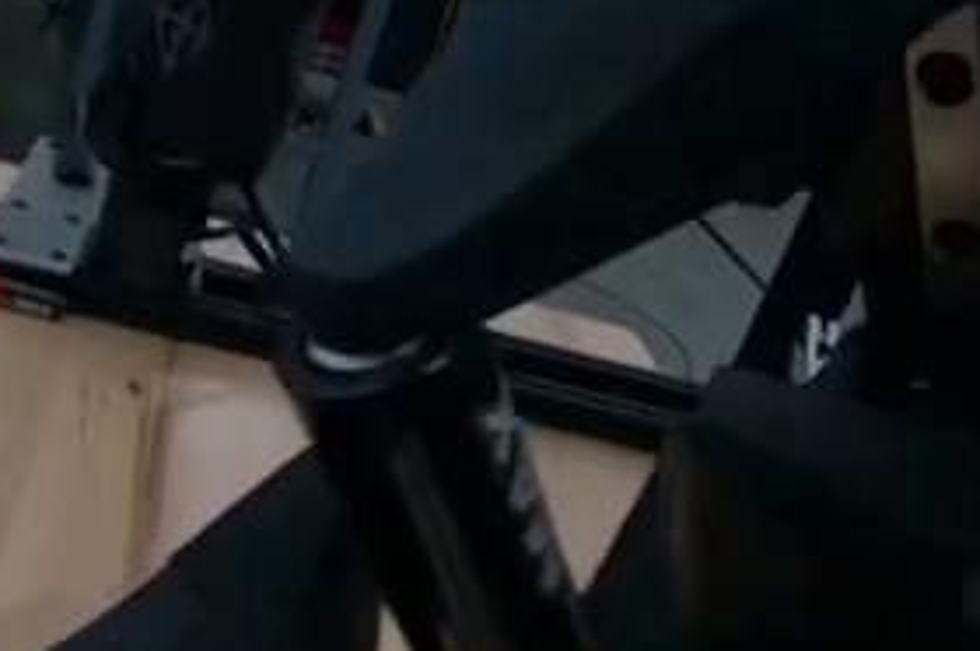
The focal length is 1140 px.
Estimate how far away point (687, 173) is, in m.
0.079
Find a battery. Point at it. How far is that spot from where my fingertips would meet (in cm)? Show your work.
Where the fingertips would meet: pixel (514, 471), depth ~ 11.0 cm
Battery: pixel (407, 407), depth ~ 7.4 cm
Forward = object depth - fingertip depth = 7.4 - 11.0 = -3.6 cm
Right of the fingertips ~ -1.0 cm
Down from the fingertips ~ -1.0 cm
Straight-line distance = sqrt(forward**2 + right**2 + down**2) = sqrt((-3.6)**2 + (-1.0)**2 + (-1.0)**2) = 3.9 cm
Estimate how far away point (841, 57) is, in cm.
8.3
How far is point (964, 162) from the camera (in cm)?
12.2
